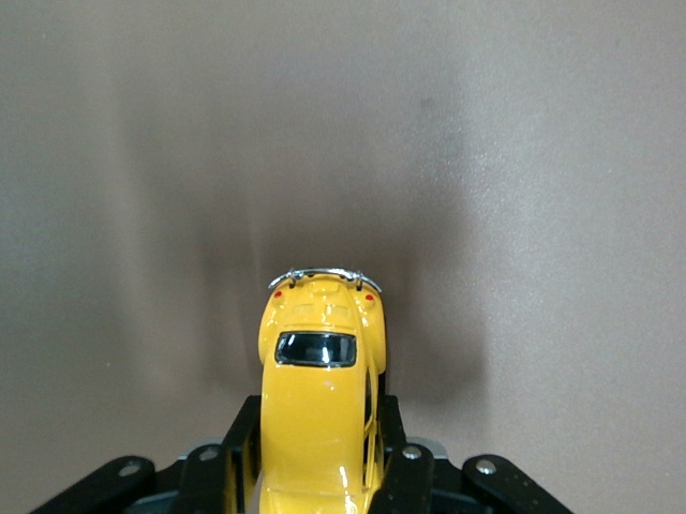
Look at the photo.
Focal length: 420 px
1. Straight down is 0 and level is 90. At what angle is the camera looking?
10 degrees.
